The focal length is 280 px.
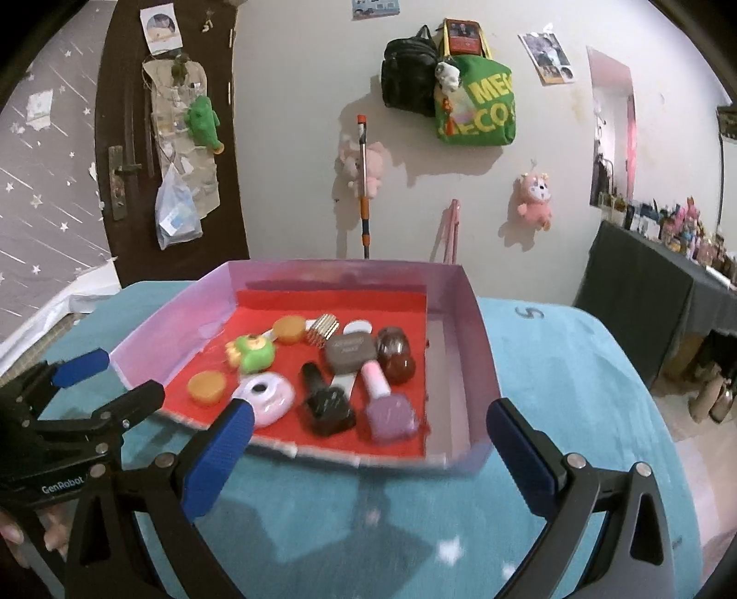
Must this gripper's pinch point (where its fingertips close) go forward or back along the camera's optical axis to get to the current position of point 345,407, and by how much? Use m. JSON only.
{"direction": "forward", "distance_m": 0.073}

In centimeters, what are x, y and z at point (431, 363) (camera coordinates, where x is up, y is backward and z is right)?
(-4.3, -26.9, 6.1)

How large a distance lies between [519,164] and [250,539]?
1371 millimetres

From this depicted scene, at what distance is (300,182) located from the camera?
1.191 m

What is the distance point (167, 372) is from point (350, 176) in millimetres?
1058

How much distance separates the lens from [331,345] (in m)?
0.271

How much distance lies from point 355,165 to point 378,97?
0.342m

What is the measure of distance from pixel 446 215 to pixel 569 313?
0.939m

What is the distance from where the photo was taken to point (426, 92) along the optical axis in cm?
77.1

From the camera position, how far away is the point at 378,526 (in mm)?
140

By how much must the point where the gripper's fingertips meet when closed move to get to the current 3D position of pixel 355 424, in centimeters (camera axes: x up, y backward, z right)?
(-4.3, -7.6, -1.2)

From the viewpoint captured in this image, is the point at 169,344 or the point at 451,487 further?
the point at 169,344

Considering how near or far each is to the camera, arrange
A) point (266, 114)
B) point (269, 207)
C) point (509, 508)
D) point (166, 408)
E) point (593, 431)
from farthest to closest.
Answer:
point (269, 207), point (266, 114), point (166, 408), point (593, 431), point (509, 508)

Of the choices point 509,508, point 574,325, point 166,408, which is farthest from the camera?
point 574,325

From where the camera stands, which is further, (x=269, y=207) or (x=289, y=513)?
(x=269, y=207)

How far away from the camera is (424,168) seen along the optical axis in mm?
1065

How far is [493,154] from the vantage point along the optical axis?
0.967 metres

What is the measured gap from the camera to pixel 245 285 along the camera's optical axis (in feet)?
1.196

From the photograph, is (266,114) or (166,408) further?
(266,114)

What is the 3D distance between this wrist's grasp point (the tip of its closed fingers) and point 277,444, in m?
0.072

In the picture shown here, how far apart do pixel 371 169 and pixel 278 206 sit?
525 millimetres

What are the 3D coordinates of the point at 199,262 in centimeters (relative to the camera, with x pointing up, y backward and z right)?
(25.0, -105.9, -74.1)

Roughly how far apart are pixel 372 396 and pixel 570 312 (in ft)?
1.076

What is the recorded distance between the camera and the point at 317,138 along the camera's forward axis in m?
1.062

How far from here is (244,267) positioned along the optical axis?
35.3 centimetres

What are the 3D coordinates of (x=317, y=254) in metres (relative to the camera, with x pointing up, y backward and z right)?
(0.330, -1.374, -0.258)

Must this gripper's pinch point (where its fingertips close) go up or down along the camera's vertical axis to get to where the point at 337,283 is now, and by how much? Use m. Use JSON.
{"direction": "up", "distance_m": 0.081}
